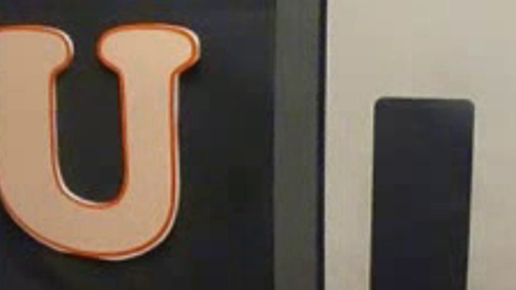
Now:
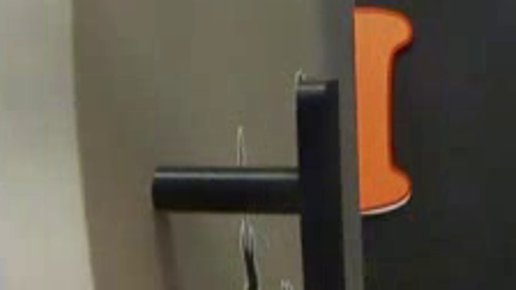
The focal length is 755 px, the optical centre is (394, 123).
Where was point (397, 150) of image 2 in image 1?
out of view
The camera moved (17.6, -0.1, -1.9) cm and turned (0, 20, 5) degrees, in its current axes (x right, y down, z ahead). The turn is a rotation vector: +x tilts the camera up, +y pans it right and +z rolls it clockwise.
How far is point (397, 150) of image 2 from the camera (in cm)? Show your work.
In image 1: out of view, so can't triangulate
Depth by eye ≈ 107.9 cm
